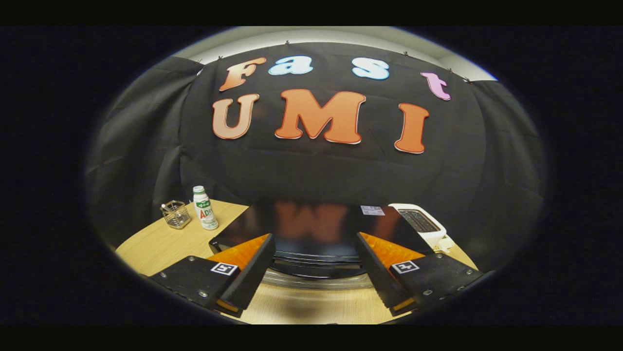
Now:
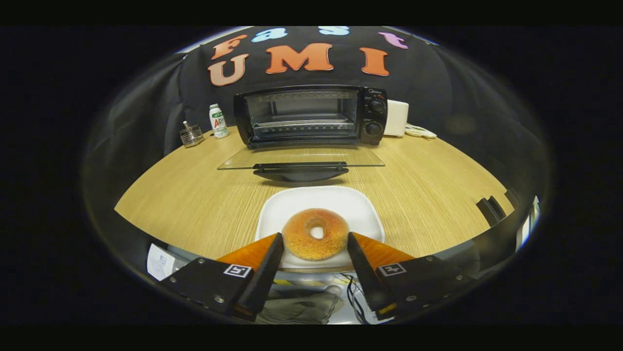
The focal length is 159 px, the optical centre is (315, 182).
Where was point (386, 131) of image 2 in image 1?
hidden
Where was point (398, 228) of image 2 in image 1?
out of view
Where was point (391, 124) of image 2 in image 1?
hidden
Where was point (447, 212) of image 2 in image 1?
out of view
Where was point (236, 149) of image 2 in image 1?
hidden
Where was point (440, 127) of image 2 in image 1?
[458, 211]
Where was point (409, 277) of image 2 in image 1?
on the gripper
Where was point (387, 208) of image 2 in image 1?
out of view
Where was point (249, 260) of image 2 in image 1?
on the gripper
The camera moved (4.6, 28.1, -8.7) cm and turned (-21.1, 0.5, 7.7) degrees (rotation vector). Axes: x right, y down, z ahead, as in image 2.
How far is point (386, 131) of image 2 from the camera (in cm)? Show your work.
In image 1: hidden, so can't triangulate
Estimated depth ~ 45.8 cm
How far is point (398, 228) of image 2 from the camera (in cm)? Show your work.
In image 1: out of view, so can't triangulate
Estimated depth ~ 17.6 cm
